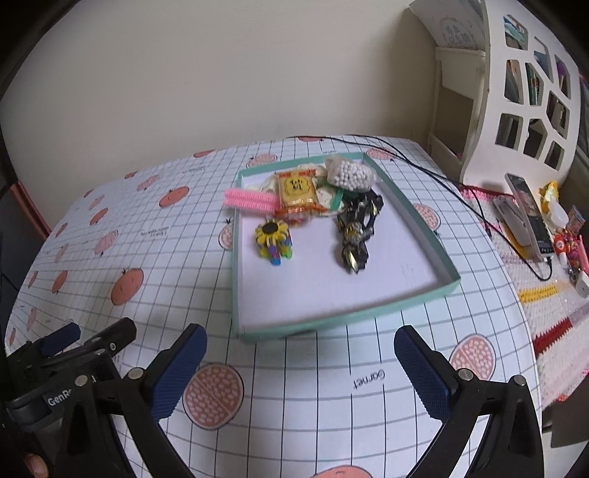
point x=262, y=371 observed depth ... 19 cm.
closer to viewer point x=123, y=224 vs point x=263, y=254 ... Point x=263, y=254.
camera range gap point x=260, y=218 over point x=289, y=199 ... 8 cm.
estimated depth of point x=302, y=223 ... 30 cm.
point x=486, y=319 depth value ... 18 cm.
